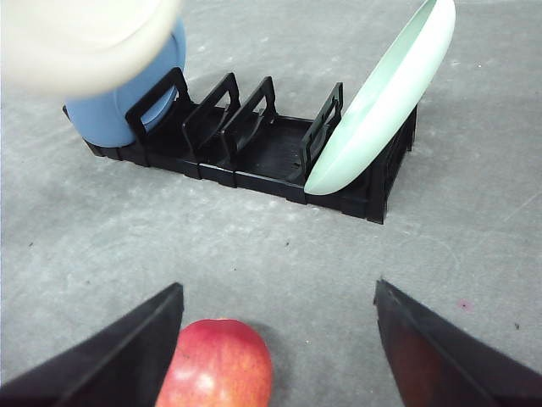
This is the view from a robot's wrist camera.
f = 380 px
extra depth of the point at (196, 99) over the point at (80, 303) - 0.197 m
the point at (90, 160) camera depth - 0.519 m
distance camera to the point at (429, 131) - 0.432 m
